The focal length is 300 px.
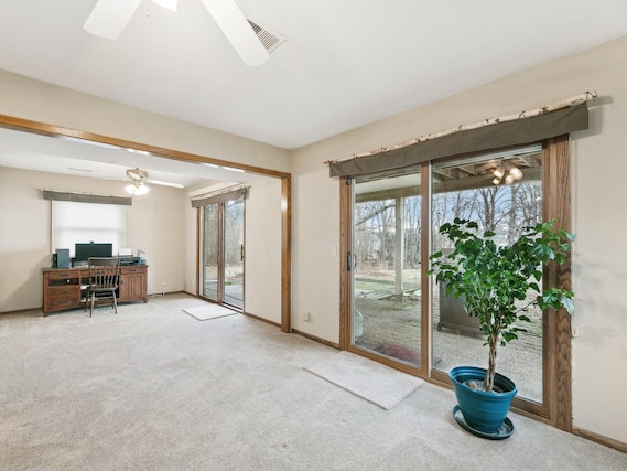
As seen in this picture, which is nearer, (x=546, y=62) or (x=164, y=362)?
(x=546, y=62)

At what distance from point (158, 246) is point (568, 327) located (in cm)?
676

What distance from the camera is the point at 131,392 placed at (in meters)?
2.40

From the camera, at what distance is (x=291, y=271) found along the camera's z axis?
400 cm

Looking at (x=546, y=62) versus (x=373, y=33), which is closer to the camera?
(x=373, y=33)

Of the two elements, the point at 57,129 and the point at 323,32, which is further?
the point at 57,129

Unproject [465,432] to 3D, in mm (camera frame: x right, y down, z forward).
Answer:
(995, 1292, 1965)

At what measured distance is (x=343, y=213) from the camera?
11.0ft

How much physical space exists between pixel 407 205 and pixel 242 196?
2949mm

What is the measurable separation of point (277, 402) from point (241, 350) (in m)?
1.17

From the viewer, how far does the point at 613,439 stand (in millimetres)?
1830

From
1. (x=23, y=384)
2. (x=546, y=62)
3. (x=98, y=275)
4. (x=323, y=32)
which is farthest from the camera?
(x=98, y=275)

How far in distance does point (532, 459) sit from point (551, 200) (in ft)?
5.25

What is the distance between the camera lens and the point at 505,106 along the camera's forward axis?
2251mm

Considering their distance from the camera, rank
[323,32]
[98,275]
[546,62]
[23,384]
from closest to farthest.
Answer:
1. [323,32]
2. [546,62]
3. [23,384]
4. [98,275]

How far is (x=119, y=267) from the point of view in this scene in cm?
522

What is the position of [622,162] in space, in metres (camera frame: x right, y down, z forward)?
(1.85, -0.44, 1.82)

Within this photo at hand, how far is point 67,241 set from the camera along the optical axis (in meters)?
5.39

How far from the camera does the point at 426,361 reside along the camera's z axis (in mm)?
2665

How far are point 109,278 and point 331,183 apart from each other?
4287mm

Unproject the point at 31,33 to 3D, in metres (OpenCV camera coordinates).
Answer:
(-1.67, -1.19, 1.72)

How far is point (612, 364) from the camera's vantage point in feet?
6.03

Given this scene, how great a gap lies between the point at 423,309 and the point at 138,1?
2.79m
